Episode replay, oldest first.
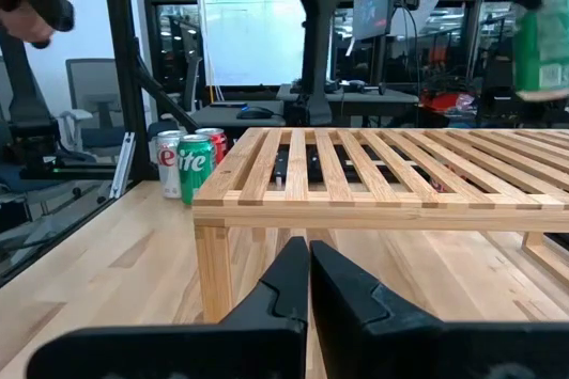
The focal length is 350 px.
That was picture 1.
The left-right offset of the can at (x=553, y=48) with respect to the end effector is 0.261 m right.
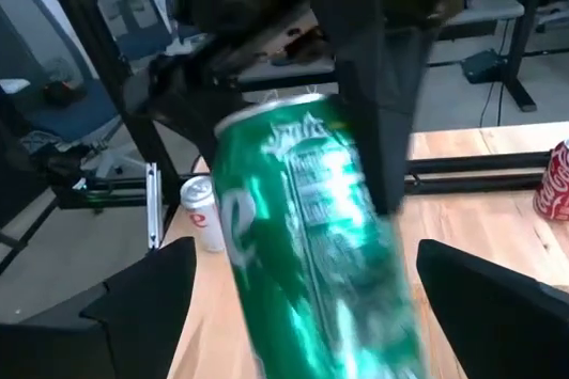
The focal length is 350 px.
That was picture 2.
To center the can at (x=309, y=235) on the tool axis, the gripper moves 0.002 m left and 0.004 m up.
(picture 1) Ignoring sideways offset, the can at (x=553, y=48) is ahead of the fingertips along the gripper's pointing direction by 0.278 m.
